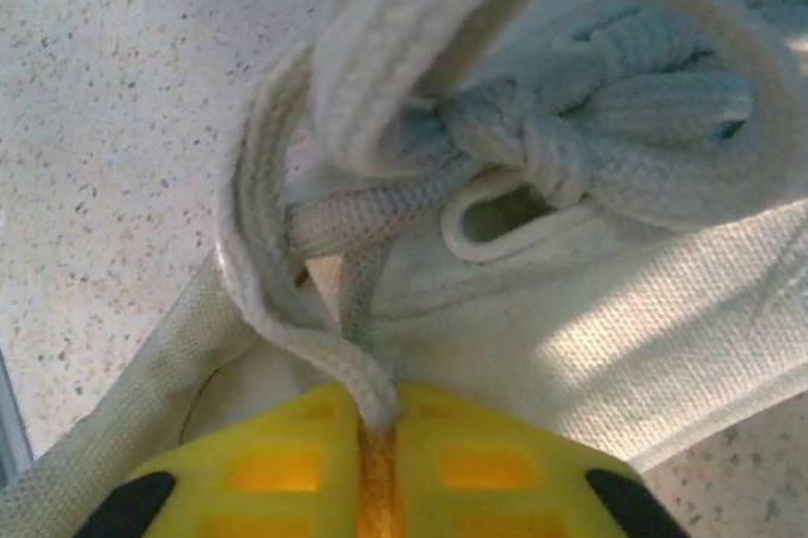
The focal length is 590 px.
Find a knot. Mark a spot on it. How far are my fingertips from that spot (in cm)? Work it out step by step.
Where the fingertips would meet: pixel (377, 410), depth ≈ 9.3 cm
Knot: pixel (497, 121), depth ≈ 8.1 cm
Forward = object depth − fingertip depth = 8.1 − 9.3 = -1.2 cm
Right of the fingertips ≈ 1.6 cm
Down from the fingertips ≈ -4.5 cm
Total distance = √(forward² + right² + down²) = √((-1.2)² + 1.6² + (-4.5)²) = 4.9 cm
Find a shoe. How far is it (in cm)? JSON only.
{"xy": [577, 233], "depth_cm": 8.8}
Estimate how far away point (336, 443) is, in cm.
7.0
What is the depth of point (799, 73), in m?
0.071
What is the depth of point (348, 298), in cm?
9.3
